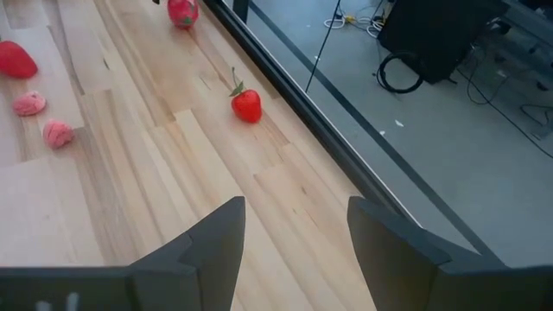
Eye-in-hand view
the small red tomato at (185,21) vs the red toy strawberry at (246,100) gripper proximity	the red toy strawberry
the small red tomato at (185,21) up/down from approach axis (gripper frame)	up by 10.2 cm
